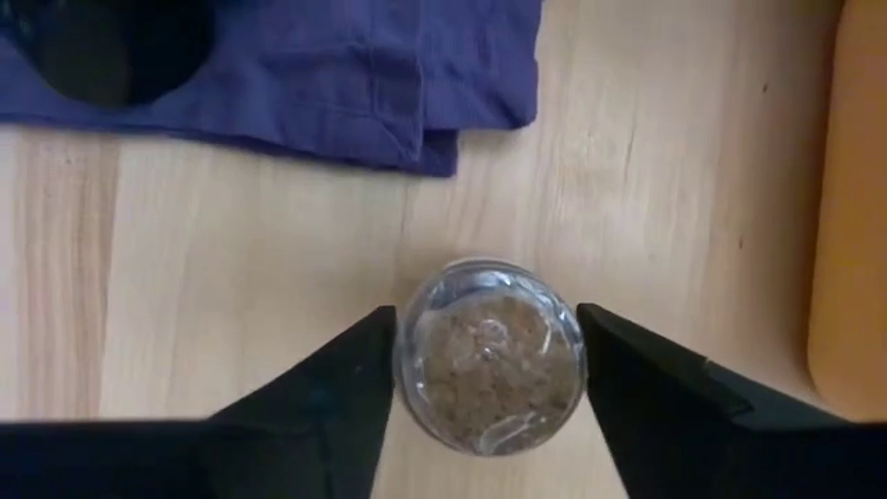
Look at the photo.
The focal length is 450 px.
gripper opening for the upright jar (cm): 4.0
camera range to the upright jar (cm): 9.0
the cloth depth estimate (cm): 12.9
